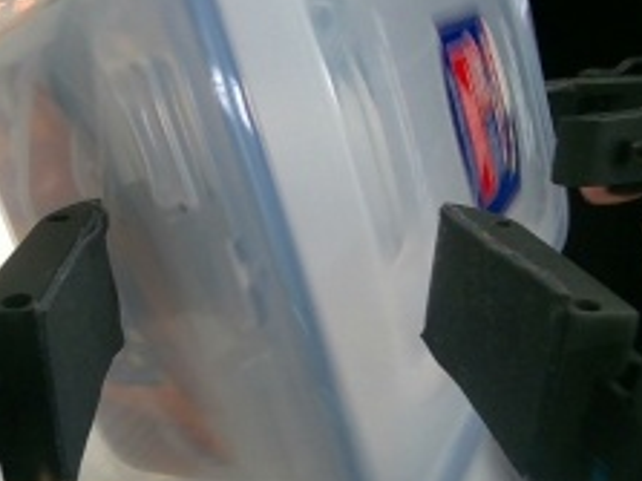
Where along the depth axis is pixel (508, 300), counting from the camera (centimeters)?
Around 9.7 centimeters.
What's the camera depth reading for pixel (522, 378) (centimeters)?
I'd estimate 9.2 centimeters.
From this vantage point, how far off is pixel (574, 139) (centimeters)?
Depth: 23.5 centimeters.
